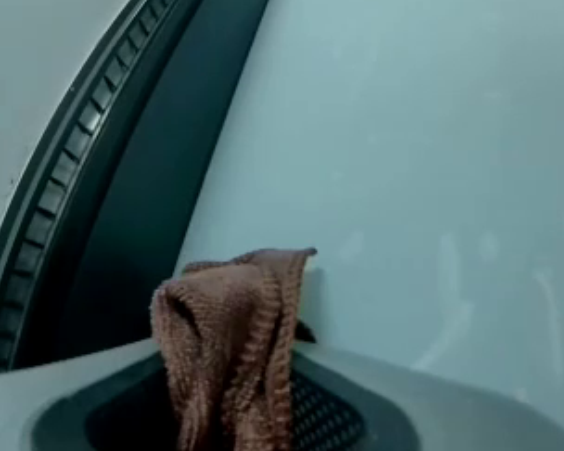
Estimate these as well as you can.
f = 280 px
The distance between the lens and the cloth at (x=230, y=370) is 8.2cm.
Looking at the spot at pixel (x=147, y=104) and the spot at pixel (x=286, y=32), the camera sits closer to the spot at pixel (x=147, y=104).
The picture puts the spot at pixel (x=197, y=39) at a depth of 16.1cm.
The range from the camera to the spot at pixel (x=279, y=177) is 14.2cm.
The distance from the camera to the spot at pixel (x=201, y=359) is 7.7cm.
The spot at pixel (x=197, y=39) and the cloth at (x=230, y=370) sit about 19.4cm from each other.
